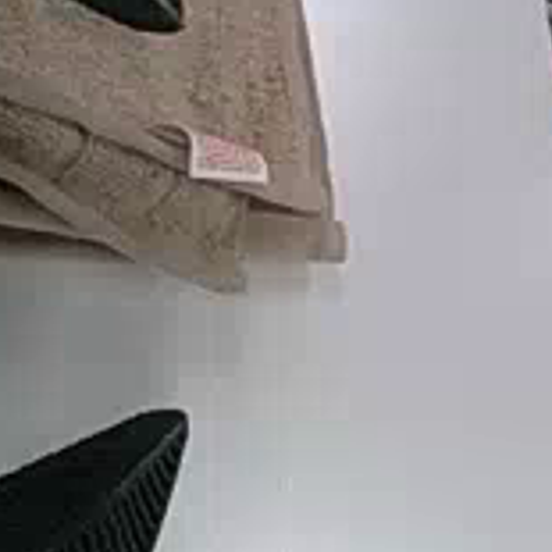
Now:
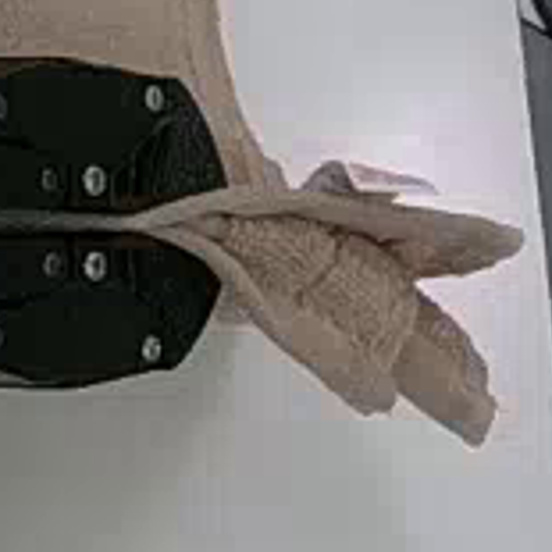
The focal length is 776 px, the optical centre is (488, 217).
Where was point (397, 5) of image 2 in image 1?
out of view
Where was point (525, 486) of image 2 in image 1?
[531, 89]
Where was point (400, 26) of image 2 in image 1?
out of view
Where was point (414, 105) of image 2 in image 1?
out of view
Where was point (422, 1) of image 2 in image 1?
out of view
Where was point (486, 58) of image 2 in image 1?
out of view
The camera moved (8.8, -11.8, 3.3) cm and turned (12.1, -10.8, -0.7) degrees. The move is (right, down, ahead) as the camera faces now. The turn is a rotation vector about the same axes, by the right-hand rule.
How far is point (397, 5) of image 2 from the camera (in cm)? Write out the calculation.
Same point in image 1: out of view, so can't triangulate
Depth ≈ 49.6 cm
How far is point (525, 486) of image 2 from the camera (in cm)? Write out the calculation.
Same point in image 1: (531, 89)
Lens distortion: small
Without the rotation = (531, 89) rotated by (-12.1, 10.8, 0.7) degrees = (681, 255)
Parallax in y = 255 - 486 = -231 px
Pixels from centre = 255 - 217 = 38 px
Depth = (focal length · move down - pixels from centre · move ahead) / parallax = (776 · (-11.8) - 38 · 3.3) / (-231) = (-9156.8 - 125.4) / (-231) = -9282.2 / (-231) = 40.2 cm
